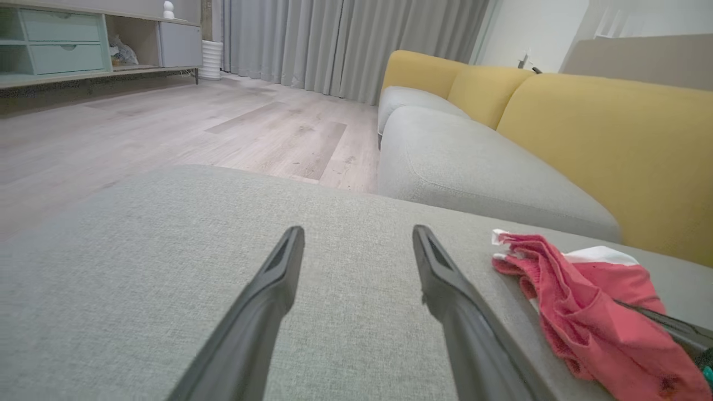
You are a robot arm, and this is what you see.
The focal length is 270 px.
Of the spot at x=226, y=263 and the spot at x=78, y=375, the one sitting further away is the spot at x=226, y=263.
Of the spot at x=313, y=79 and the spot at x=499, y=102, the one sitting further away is the spot at x=313, y=79.
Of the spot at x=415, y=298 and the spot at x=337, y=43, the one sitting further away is the spot at x=337, y=43.
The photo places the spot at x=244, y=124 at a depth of 1.74 m.
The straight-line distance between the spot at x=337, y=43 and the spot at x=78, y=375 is 3.72 m.
